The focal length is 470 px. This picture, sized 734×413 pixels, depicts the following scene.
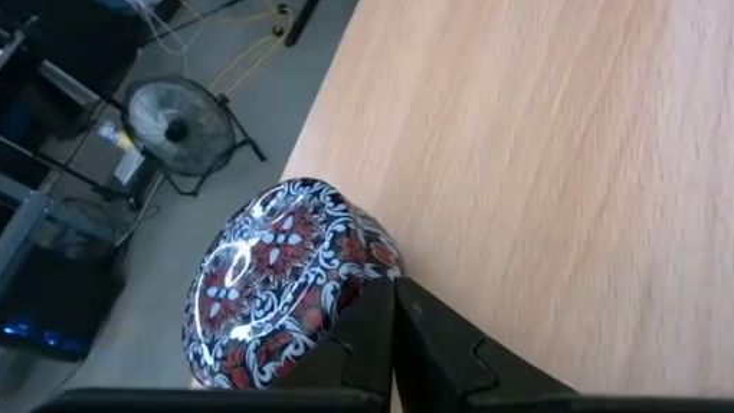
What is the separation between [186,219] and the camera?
2.33 meters

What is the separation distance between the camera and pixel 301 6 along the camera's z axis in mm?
2752

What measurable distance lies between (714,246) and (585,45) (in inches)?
2.98

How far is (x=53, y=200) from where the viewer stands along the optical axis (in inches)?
98.06

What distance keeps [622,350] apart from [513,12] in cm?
12.8

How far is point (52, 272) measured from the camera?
2207 millimetres

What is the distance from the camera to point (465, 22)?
0.19 m

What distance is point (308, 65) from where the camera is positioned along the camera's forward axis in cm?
239.8

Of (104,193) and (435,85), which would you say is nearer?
(435,85)

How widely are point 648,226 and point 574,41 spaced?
7.0 centimetres

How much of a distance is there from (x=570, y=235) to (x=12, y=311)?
263.5 centimetres

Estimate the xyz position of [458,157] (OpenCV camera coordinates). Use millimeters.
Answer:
(30, -16, 158)

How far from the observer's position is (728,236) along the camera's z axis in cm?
10.3

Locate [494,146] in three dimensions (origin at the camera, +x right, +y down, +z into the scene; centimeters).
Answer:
(4.1, -1.9, 15.1)

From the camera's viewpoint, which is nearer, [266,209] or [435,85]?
[266,209]

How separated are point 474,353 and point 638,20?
0.12m

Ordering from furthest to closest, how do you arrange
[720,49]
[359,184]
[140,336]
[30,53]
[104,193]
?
1. [104,193]
2. [30,53]
3. [140,336]
4. [359,184]
5. [720,49]

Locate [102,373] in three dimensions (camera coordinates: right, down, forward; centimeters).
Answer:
(-122.1, 77.2, 206.7)

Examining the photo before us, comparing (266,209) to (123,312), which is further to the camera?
(123,312)

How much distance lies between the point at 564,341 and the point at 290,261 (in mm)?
68

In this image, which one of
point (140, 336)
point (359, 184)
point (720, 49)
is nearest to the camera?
point (720, 49)

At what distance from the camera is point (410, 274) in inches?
5.75

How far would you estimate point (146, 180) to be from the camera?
2775mm
